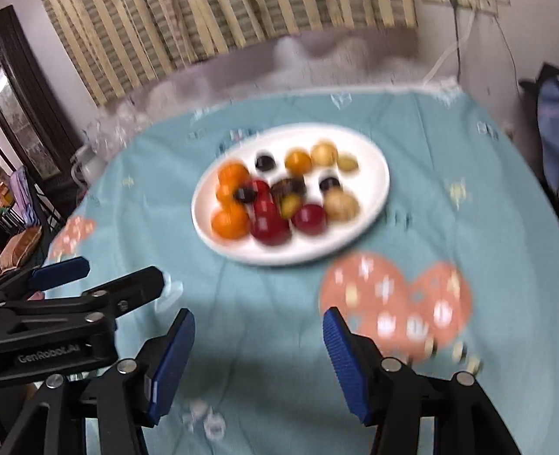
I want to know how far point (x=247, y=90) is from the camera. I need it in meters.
It's roughly 1.033 m from the lens.

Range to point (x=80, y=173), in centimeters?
It's about 89.3 cm away.

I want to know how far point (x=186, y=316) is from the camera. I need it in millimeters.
About 103 mm.

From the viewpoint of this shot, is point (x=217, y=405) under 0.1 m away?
nope

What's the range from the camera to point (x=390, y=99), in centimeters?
Point (x=390, y=99) sits about 45.4 cm away.

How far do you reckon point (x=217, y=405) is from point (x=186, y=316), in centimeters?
roughly 15.1 cm

